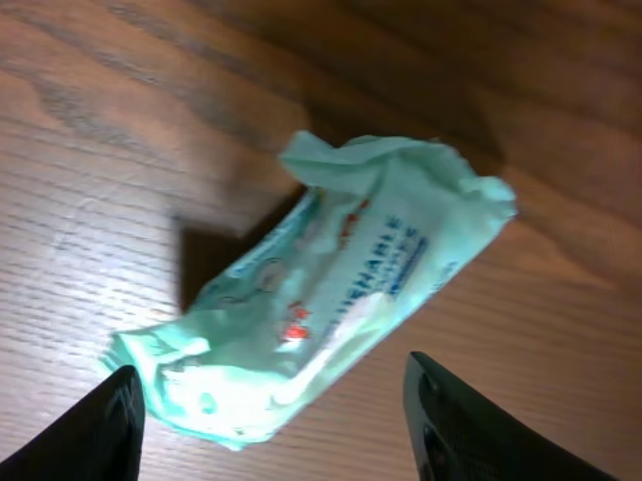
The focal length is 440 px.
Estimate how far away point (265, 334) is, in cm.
11.4
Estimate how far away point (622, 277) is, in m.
0.159
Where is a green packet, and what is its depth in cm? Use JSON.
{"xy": [396, 215], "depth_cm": 10.3}
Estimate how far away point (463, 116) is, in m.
0.137
